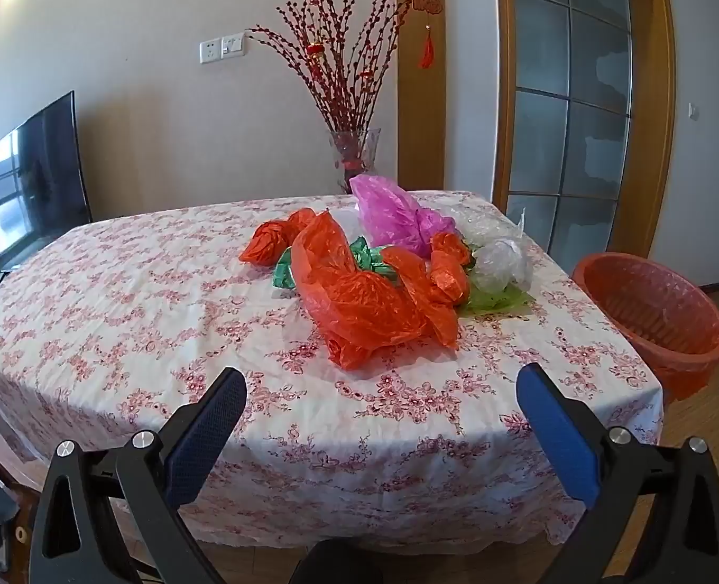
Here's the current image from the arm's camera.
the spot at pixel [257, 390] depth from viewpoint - 24.4 centimeters
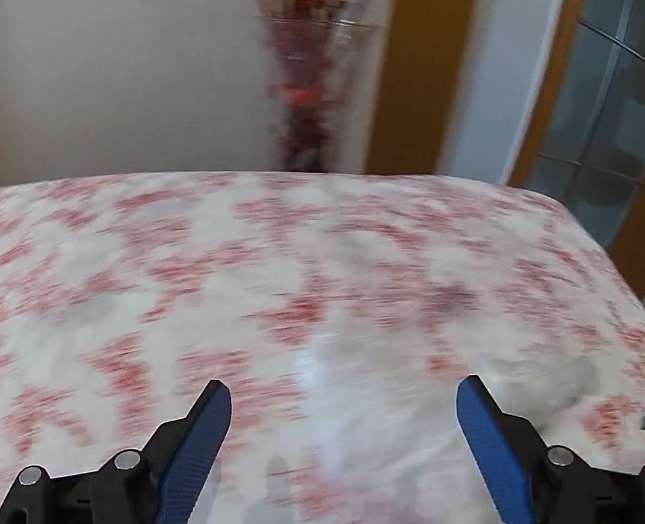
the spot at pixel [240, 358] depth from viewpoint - 18.0 centimeters
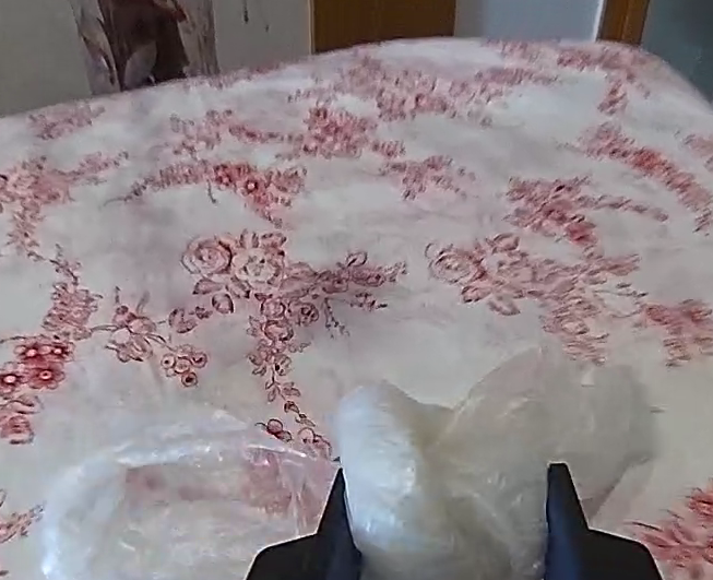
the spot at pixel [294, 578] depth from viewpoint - 9.0 centimeters
